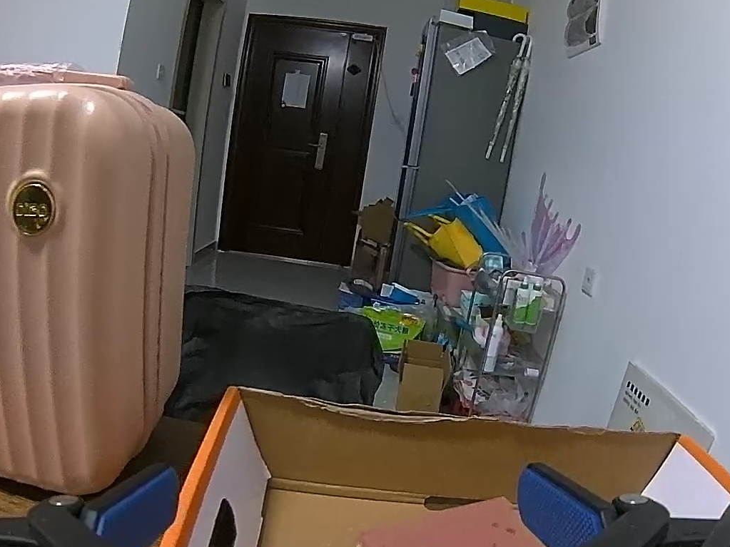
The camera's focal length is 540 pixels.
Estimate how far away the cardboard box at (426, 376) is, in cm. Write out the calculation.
Physical span: about 18.6 cm
Edges: (399, 375), (448, 378)
Apparent span = sqrt((448 - 399)^2 + (378 - 375)^2) = 49 px
Distance = focal length * physical span / apparent span = 540 * 18.6 / 49 = 205.0 cm
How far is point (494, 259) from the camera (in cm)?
212.7
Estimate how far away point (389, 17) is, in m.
3.923
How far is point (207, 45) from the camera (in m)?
3.412
